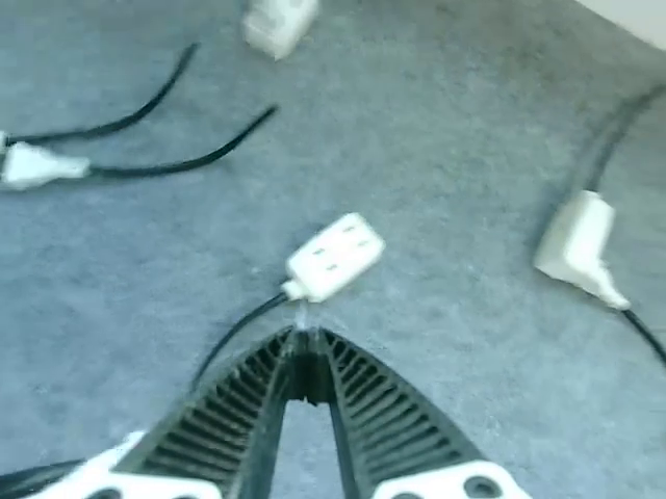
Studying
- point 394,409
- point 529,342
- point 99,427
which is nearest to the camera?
point 394,409

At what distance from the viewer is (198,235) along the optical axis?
0.887 ft

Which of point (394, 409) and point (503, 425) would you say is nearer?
point (394, 409)

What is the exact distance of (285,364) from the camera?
0.345ft

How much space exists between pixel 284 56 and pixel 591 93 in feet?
0.71

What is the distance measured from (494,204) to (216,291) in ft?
0.59

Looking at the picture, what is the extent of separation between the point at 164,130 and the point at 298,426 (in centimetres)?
18.9

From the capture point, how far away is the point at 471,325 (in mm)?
279

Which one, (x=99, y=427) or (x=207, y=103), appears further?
(x=207, y=103)

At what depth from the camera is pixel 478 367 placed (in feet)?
0.89

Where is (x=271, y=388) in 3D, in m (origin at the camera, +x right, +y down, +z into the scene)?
(-0.015, 0.028, 0.096)

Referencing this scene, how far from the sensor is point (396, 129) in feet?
1.01

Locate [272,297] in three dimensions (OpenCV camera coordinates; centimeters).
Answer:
(-4.2, 2.7, 26.7)

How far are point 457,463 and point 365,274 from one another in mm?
200

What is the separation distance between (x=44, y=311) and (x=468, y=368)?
0.766 ft

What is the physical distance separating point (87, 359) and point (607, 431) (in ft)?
0.95

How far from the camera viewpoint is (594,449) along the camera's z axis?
26.9 centimetres

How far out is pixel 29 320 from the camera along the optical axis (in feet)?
0.80

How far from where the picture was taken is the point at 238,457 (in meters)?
0.08

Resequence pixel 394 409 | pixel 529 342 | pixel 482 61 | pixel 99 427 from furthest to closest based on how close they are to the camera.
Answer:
pixel 482 61 > pixel 529 342 > pixel 99 427 > pixel 394 409

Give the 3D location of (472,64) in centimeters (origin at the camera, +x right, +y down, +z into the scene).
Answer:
(8.9, -12.9, 32.9)

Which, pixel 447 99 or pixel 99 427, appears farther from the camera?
pixel 447 99

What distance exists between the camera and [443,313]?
0.28 meters
